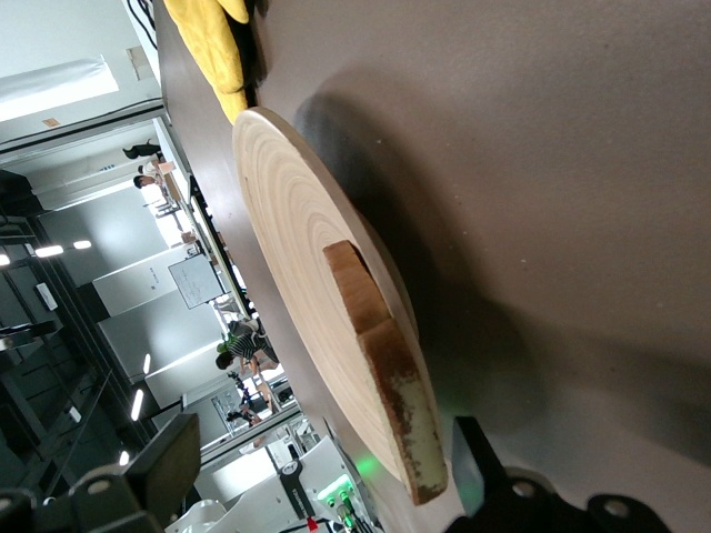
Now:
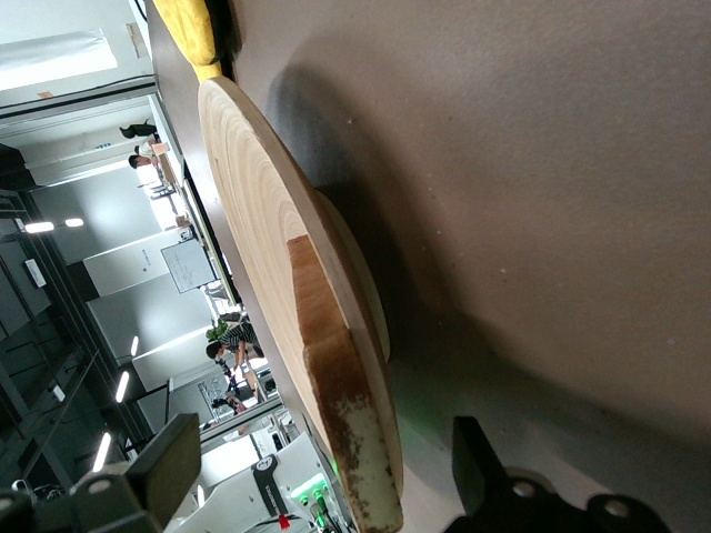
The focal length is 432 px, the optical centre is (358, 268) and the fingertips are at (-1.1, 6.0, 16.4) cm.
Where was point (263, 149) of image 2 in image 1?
[309, 169]
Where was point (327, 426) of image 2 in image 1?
[383, 398]
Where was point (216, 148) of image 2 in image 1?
[246, 168]
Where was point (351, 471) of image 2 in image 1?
[405, 435]
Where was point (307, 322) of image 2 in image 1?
[356, 315]
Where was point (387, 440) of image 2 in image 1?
[432, 409]
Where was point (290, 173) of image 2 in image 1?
[335, 189]
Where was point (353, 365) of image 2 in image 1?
[402, 347]
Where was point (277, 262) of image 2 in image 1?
[304, 269]
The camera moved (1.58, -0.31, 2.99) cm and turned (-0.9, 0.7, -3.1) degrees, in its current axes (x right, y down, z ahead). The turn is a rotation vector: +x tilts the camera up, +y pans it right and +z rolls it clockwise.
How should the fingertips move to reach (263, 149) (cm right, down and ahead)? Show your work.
Match in image 1: (309, 169)
Lens distortion: small
Without the rotation = (309, 169) rotated by (0.9, -0.7, 3.1) degrees = (309, 159)
Disparity in x = 309 - 263 = 46 px
Pixels from centre = 309 - 358 = -49 px
Depth = (focal length * move right - pixels from centre * move ahead) / disparity = (432 * 1.58 - (-49) * 2.99) / 46 = (682.56 - (-146.51)) / 46 = 829.07 / 46 = 18.0 cm
Right of the camera = (x - centre x) * depth / focal length = (263 - 358) * 18.0 / 432 = -4.0 cm
Down from the camera = (y - centre y) * depth / focal length = (149 - 268) * 18.0 / 432 = -5.0 cm
Offset = (right, down, depth) - fingertips = (-4.0, -5.0, 18.0) - (-1.1, 6.0, 16.4) = (-2.9, -11.0, 1.6) cm
Between the fingers? no
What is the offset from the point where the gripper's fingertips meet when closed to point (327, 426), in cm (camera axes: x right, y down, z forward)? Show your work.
Match in image 1: (383, 398)
Lens distortion: small
Without the rotation = (383, 398) rotated by (0.9, -0.7, 3.1) degrees = (371, 392)
Disparity in x = 371 - 327 = 44 px
Pixels from centre = 371 - 358 = 13 px
Depth = (focal length * move right - pixels from centre * move ahead) / disparity = (432 * 1.58 - 13 * 2.99) / 44 = (682.56 - 38.87) / 44 = 643.69 / 44 = 14.6 cm
Right of the camera = (x - centre x) * depth / focal length = (327 - 358) * 14.6 / 432 = -1.0 cm
Down from the camera = (y - centre y) * depth / focal length = (426 - 268) * 14.6 / 432 = 5.3 cm
Offset = (right, down, depth) - fingertips = (-1.0, 5.3, 14.6) - (-1.1, 6.0, 16.4) = (0.1, -0.7, -1.8) cm
Between the fingers? yes
